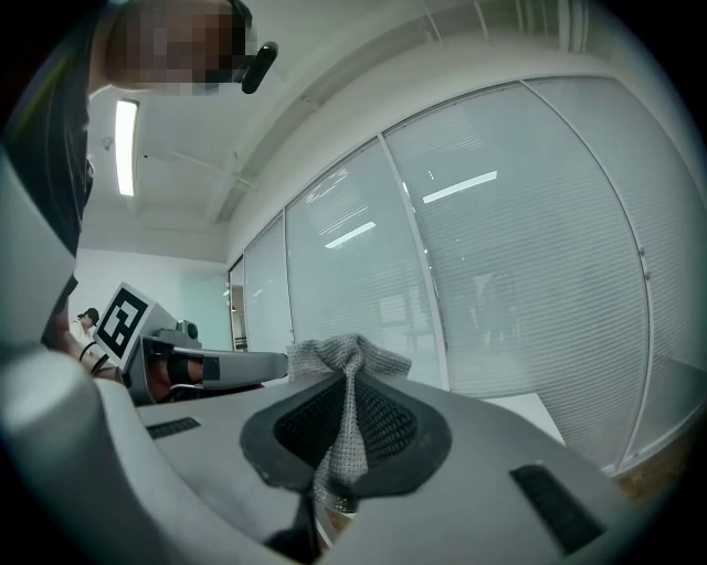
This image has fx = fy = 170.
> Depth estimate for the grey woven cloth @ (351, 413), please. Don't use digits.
ninety-eight millimetres
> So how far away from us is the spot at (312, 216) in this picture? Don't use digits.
one thousand two hundred two millimetres
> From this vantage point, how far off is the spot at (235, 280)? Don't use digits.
two thousand two hundred eighty-one millimetres
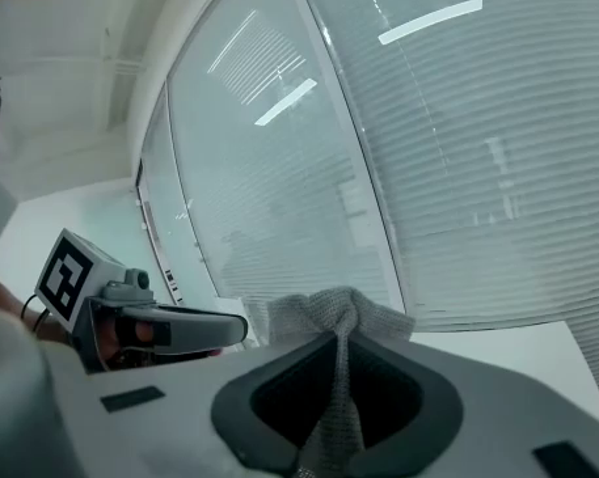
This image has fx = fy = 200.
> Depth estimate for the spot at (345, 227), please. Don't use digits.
four hundred ninety-five millimetres
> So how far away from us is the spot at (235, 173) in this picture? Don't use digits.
seven hundred twenty-nine millimetres
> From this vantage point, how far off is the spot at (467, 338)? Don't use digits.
two hundred ninety-seven millimetres
